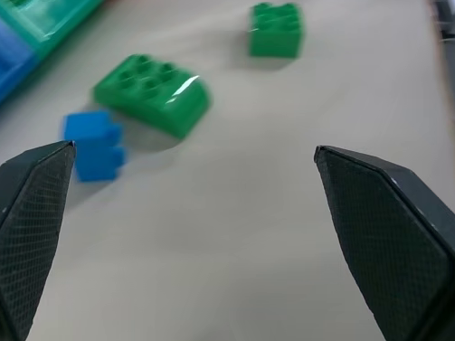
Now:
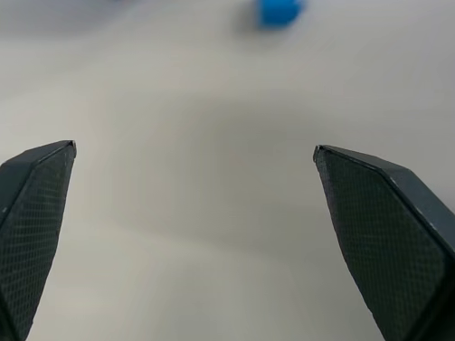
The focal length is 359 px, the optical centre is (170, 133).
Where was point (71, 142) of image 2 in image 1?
on the gripper
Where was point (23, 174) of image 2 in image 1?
on the gripper
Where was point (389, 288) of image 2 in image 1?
on the gripper
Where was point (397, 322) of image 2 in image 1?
on the gripper
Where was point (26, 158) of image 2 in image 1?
on the gripper
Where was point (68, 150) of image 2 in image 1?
on the gripper
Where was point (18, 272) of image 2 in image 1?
on the gripper
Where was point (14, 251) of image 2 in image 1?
on the gripper
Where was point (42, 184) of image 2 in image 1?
on the gripper
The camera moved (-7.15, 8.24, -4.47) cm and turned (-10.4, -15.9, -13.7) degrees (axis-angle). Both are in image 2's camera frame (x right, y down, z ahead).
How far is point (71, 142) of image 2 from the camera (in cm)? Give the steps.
In image 1: it moves with the camera, so can't triangulate
Depth: about 9.8 cm
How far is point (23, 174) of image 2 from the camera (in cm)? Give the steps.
In image 1: it moves with the camera, so can't triangulate
Depth: about 7.0 cm
